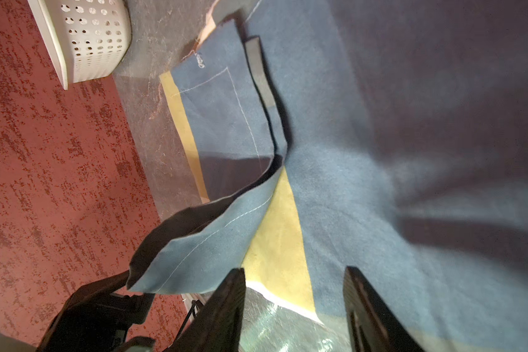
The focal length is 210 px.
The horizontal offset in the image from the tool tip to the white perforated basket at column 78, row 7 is 26.9cm left.
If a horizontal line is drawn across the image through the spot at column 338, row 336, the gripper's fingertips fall above it.
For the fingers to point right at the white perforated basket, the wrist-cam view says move up.
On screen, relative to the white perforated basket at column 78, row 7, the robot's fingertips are lower.
